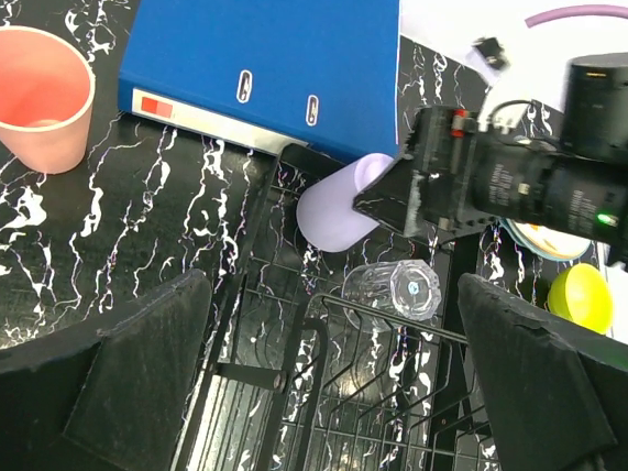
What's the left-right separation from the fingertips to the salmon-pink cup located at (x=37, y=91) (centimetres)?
My estimate is 28.0 centimetres to the left.
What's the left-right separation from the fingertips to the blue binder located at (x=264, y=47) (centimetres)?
My estimate is 8.8 centimetres to the left.
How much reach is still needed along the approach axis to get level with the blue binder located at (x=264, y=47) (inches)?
About 15.2 inches.
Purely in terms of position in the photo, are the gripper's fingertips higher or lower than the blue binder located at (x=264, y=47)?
In the photo, the gripper's fingertips appear lower than the blue binder located at (x=264, y=47).
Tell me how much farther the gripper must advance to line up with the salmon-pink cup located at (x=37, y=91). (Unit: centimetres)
It's 26.5 centimetres.
